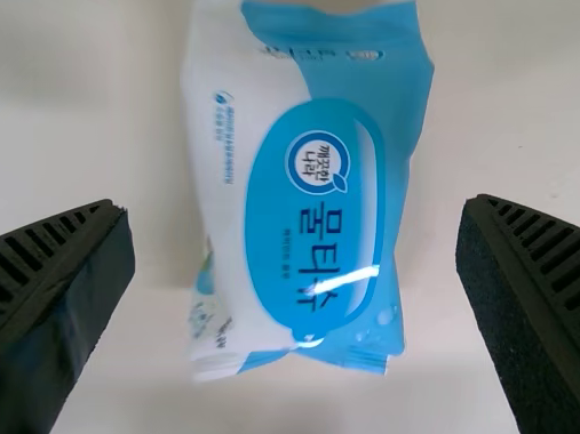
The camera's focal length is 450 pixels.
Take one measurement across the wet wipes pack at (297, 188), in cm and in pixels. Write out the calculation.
True span ~ 12.2 cm
Edges: (286, 353), (311, 9)
Span in the image = sqrt((311 - 286)**2 + (353 - 9)**2) = 345 px
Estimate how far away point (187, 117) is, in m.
0.140
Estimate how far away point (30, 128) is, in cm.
16.9
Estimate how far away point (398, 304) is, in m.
0.165
